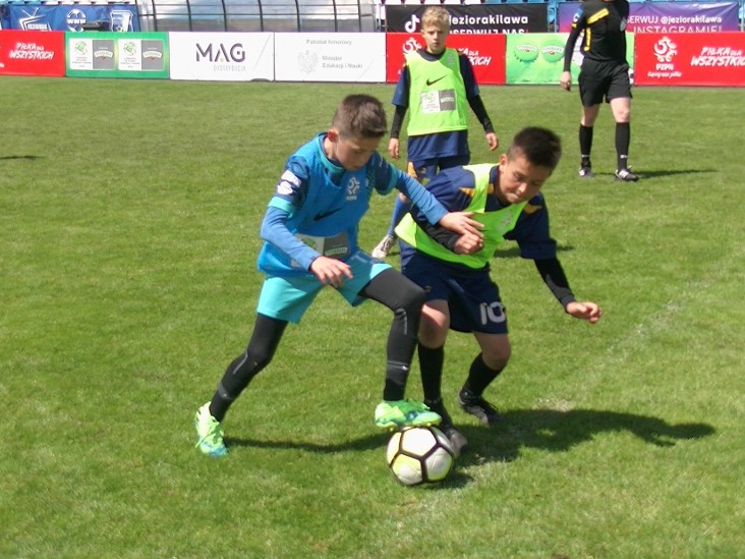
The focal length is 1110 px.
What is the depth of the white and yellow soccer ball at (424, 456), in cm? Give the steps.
Edges: (385, 456), (455, 456)
Actual size: about 30.4 cm
Apparent size = 455 - 385 = 70 px
Depth = focal length * actual size / apparent size = 1110 * 30.4 / 70 = 482.1 cm
